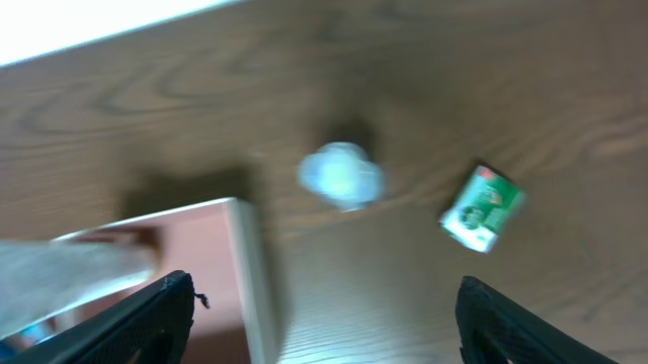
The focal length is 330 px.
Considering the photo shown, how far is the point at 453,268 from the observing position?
0.396 metres

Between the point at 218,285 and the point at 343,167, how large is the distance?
257 millimetres

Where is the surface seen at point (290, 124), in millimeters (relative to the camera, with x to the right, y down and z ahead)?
(-41, -75, 440)

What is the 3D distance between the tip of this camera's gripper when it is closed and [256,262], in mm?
303

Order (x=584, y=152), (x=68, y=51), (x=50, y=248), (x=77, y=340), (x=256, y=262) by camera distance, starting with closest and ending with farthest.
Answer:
(x=77, y=340), (x=50, y=248), (x=256, y=262), (x=584, y=152), (x=68, y=51)

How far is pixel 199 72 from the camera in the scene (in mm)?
461

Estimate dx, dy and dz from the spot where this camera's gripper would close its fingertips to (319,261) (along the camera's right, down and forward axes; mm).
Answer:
(-2, 66, 315)

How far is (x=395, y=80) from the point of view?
0.439 m

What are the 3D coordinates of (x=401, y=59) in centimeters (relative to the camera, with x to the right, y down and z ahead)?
(10.9, -16.4, 44.3)

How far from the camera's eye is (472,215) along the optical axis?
1.235ft

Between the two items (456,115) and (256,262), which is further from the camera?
(456,115)

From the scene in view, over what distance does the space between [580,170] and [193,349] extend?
0.527 metres

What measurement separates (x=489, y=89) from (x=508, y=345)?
1.417ft

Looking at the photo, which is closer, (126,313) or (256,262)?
(126,313)

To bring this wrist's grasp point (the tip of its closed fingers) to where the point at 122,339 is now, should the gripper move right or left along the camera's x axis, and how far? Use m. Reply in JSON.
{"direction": "left", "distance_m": 0.039}

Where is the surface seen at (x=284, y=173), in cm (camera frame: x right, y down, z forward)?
(-4.8, -0.9, 43.0)

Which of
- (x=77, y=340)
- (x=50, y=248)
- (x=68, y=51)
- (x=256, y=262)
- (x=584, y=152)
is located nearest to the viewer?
(x=77, y=340)

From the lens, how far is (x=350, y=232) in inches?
16.23

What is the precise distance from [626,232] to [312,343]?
398mm

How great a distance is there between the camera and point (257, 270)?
379mm

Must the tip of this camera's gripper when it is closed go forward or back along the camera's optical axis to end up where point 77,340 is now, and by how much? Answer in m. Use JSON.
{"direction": "back", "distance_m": 0.033}

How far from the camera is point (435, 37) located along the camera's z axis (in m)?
0.445

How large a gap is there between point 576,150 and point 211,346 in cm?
51.6

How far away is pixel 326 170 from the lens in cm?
26.4

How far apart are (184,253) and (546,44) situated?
21.58 inches

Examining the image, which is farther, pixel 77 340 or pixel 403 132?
pixel 403 132

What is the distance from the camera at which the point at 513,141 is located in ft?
1.362
